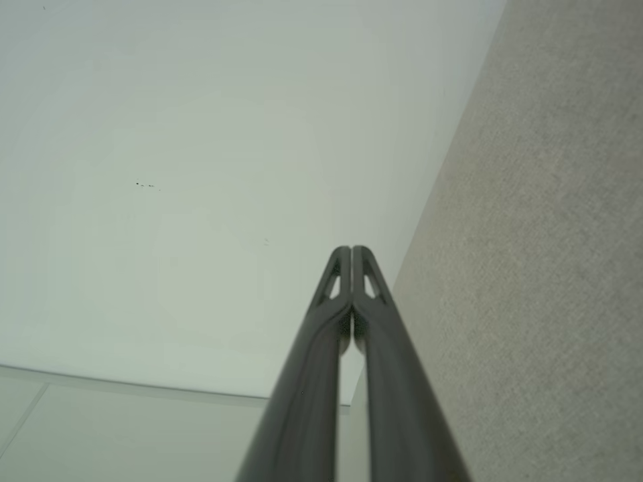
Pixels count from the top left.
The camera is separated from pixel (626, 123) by 14.6 centimeters.
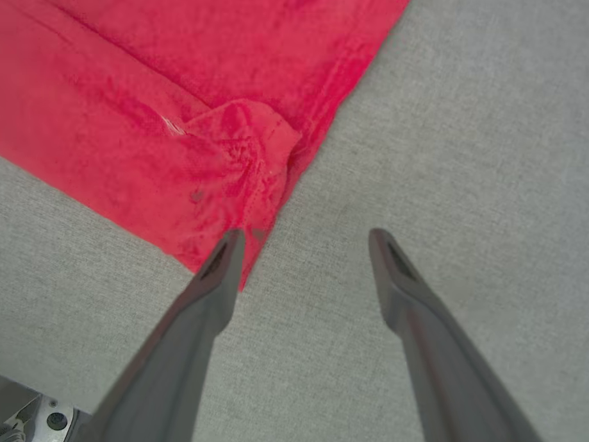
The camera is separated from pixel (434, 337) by 7.1 centimeters.
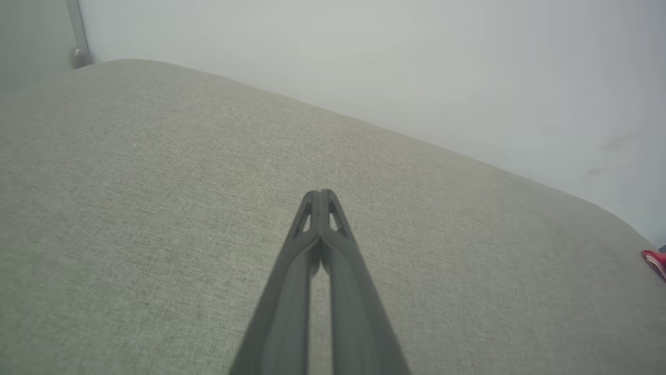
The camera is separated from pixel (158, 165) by 23.0 centimeters.
